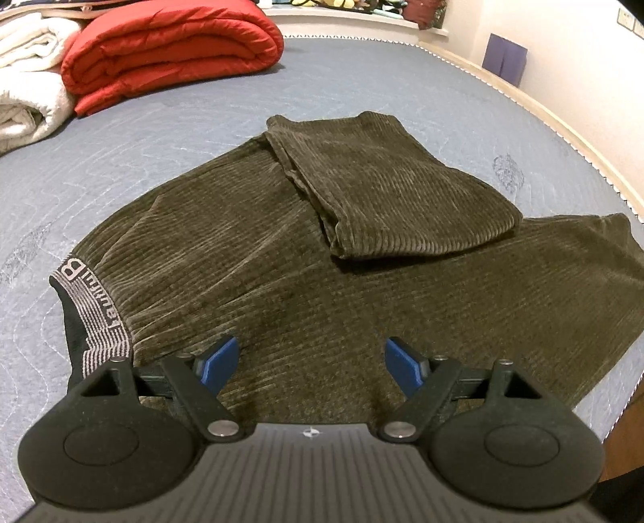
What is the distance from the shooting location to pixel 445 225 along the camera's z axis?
0.293 metres

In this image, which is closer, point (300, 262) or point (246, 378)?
point (246, 378)

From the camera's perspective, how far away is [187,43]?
50.7cm

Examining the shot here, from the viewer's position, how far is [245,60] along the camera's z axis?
0.607 metres

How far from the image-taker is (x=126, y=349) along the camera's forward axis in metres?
0.194

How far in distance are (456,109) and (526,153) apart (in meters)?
0.204

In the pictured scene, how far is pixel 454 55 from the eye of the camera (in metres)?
0.988

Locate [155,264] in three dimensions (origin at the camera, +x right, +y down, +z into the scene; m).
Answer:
(-0.145, -0.007, 0.245)

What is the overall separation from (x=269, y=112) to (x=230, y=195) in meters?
0.275

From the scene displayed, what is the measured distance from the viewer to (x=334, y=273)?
0.258 metres

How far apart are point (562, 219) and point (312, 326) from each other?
43.4 cm

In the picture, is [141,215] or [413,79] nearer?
[141,215]

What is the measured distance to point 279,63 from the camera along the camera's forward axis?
2.375ft

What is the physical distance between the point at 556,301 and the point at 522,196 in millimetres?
208

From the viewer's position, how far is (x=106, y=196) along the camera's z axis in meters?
0.331

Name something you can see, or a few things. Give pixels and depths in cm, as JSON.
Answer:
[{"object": "pants", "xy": [322, 258], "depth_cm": 26.4}, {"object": "bed", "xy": [362, 89], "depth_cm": 59.9}]

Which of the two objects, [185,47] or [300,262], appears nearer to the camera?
[300,262]

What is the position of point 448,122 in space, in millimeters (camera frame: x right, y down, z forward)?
(282, -318, 530)
